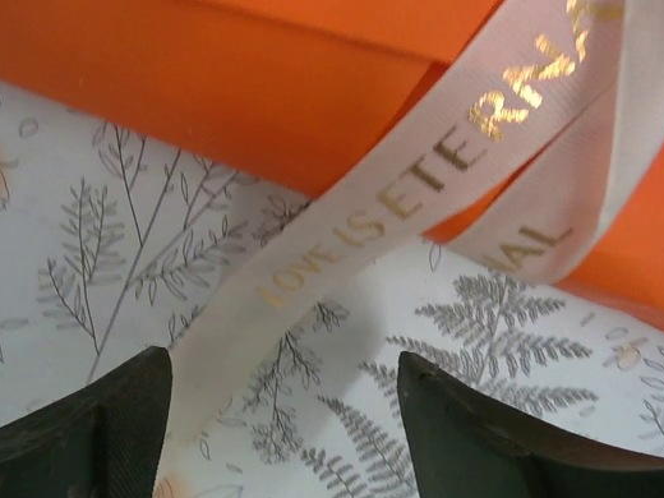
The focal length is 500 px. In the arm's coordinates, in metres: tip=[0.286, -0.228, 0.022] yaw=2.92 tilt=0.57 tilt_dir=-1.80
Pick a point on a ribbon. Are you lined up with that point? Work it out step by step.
Ribbon: at (410, 201)
Spot straight below the gripper: (283, 342)
Gap right in the image ≈ 0.029 m
Gap up in the image ≈ 0.051 m
Image right, in the arm's axes = (cos(yaw), sin(yaw)) = (cos(2.92), sin(2.92)) = (-0.976, 0.220)
Image up, in the arm's axes = (-sin(yaw), cos(yaw)) = (-0.220, -0.976)
Move = gap right × image right + gap up × image up = 0.029 × (-0.976, 0.220) + 0.051 × (-0.220, -0.976) = (-0.040, -0.043) m
New position = tip + move = (0.286, -0.228) + (-0.040, -0.043) = (0.246, -0.271) m
Distance to move = √((-0.040)² + (-0.043)²) = 0.059 m
Lined up (within 0.02 m)? 0.059 ≥ 0.02, so no
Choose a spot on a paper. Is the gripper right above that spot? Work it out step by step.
Paper: at (233, 79)
Spot straight below the gripper: (283, 342)
Gap right in the image ≈ -0.010 m
Gap up in the image ≈ 0.075 m
Image right, in the arm's axes = (cos(yaw), sin(yaw)) = (cos(2.92), sin(2.92)) = (-0.976, 0.220)
Image up, in the arm's axes = (-sin(yaw), cos(yaw)) = (-0.220, -0.976)
Move = gap right × image right + gap up × image up = -0.010 × (-0.976, 0.220) + 0.075 × (-0.220, -0.976) = (-0.007, -0.075) m
New position = tip + move = (0.286, -0.228) + (-0.007, -0.075) = (0.279, -0.303) m
Distance to move = √((-0.007)² + (-0.075)²) = 0.075 m
Lined up (within 0.02 m)? 0.075 ≥ 0.02, so no
